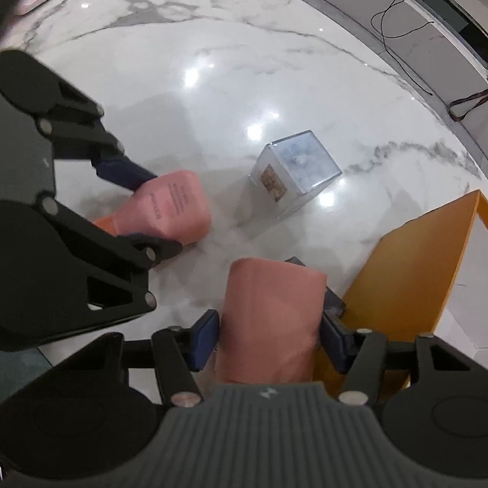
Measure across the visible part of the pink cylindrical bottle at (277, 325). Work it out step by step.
Actual span ≈ 4.5 cm
Edges: (221, 317), (318, 332)
Span in the image = √((318 − 221)² + (332 − 317)²) = 98 px
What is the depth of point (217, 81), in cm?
25.4
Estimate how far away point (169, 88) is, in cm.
23.5
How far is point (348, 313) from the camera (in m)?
0.20
